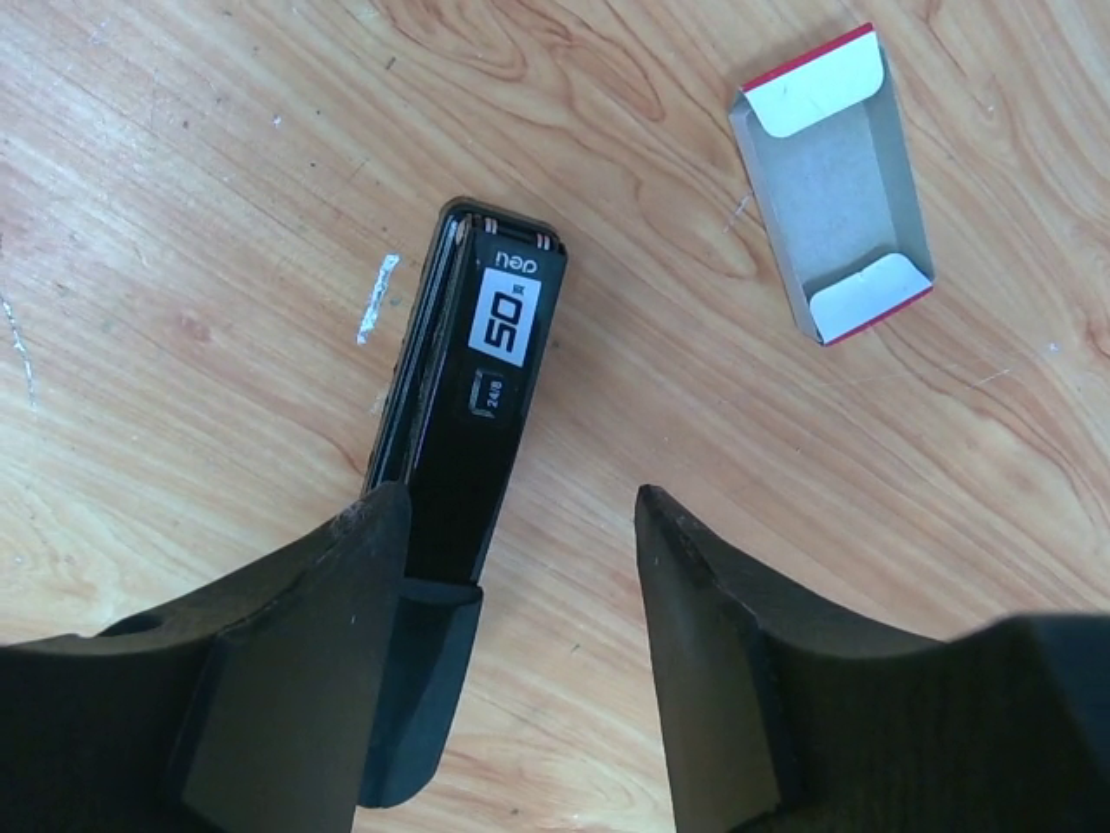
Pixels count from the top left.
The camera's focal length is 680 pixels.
The width of the open cardboard tray at <833, 181> is 4.3cm.
The distance separating the black stapler at <493, 375> and the pale strip at <375, 297> is roughly 4.5cm.
The camera sees the black stapler at <493, 375> at a depth of 16.1cm.
The photo places the pale strip at <375, 297> at a depth of 18.1cm.
The open cardboard tray at <833, 181> lies at roughly 18.9cm from the camera.
